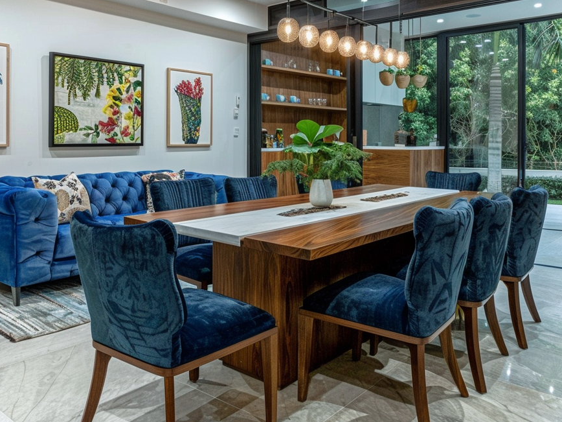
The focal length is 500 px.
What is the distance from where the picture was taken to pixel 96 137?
16.1ft

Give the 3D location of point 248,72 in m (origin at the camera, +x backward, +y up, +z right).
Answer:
(-6.50, 1.80, -0.43)

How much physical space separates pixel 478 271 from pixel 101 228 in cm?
160

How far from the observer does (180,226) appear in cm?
221

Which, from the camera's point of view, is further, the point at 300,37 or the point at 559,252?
the point at 559,252

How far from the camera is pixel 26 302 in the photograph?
11.8ft

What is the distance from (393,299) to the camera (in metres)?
1.97

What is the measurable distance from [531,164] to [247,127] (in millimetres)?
5176

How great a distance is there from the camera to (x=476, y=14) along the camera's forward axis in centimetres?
560

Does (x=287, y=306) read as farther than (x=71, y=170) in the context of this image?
No

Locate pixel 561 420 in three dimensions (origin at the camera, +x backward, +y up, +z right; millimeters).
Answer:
(-2037, -828, 1113)

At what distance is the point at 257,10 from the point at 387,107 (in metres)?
2.70

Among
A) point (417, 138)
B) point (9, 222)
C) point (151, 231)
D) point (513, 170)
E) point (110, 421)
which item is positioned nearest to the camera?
point (151, 231)

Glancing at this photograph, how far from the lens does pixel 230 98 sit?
6309 mm

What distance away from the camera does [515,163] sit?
231 inches

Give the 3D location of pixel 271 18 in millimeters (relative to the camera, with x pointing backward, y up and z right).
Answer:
(-6225, 2407, -118)

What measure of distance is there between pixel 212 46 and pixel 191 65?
431 mm

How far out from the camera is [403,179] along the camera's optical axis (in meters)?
5.71

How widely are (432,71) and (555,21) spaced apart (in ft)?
8.01

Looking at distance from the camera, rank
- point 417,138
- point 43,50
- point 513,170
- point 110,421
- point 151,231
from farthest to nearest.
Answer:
point 417,138 → point 513,170 → point 43,50 → point 110,421 → point 151,231

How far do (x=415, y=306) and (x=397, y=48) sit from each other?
5.08 meters

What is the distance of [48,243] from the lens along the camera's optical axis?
3673 millimetres

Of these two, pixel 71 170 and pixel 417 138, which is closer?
pixel 71 170
